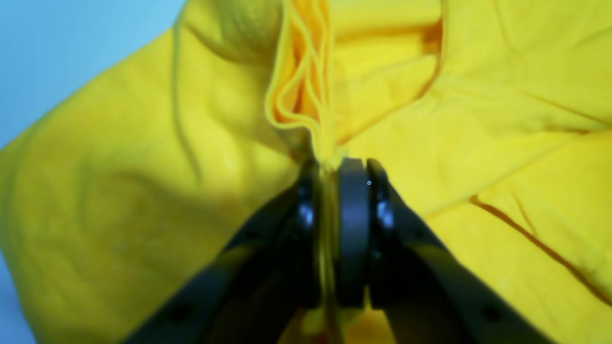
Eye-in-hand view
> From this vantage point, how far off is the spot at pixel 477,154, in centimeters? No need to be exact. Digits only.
14
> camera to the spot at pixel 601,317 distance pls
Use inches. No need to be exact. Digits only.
5
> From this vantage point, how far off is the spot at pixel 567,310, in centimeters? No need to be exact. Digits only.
14
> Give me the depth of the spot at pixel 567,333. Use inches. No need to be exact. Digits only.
5
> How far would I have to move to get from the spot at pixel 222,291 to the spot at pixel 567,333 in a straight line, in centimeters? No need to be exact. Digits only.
15
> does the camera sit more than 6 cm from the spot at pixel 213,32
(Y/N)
Y.
